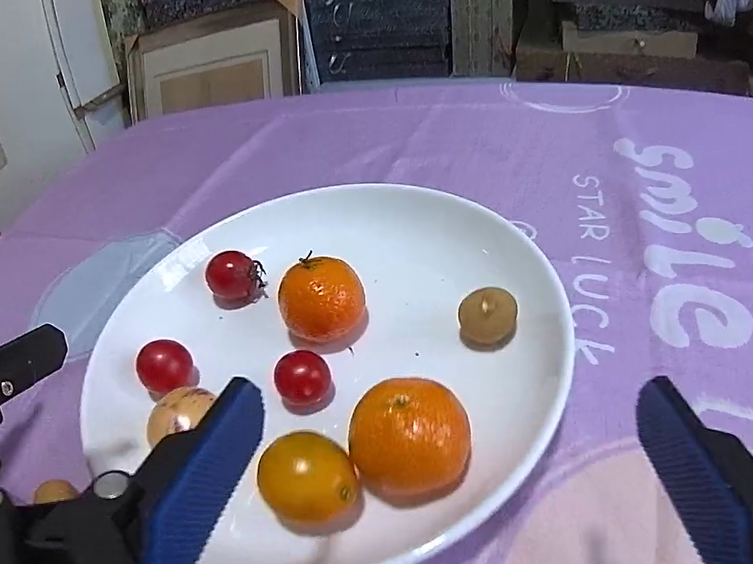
Find the true width of the small tan round fruit at pixel <489, 314>. Round it.
=> 3 centimeters
The small round brown fruit at pixel <182, 408> to the white oval dish at pixel <418, 248>, how far? Round it.
=> 17 centimeters
Depth reading at the small round brown fruit at pixel <182, 408>? Round it.
=> 18 centimeters
